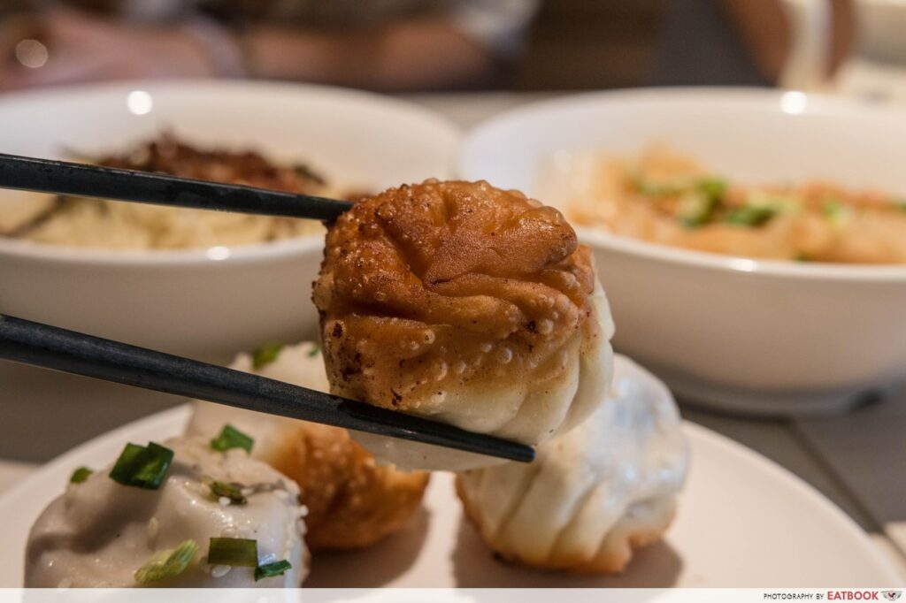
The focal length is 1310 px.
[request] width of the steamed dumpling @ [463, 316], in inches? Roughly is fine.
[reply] 2 in.
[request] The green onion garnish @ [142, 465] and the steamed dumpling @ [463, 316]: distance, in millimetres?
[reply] 68 mm.
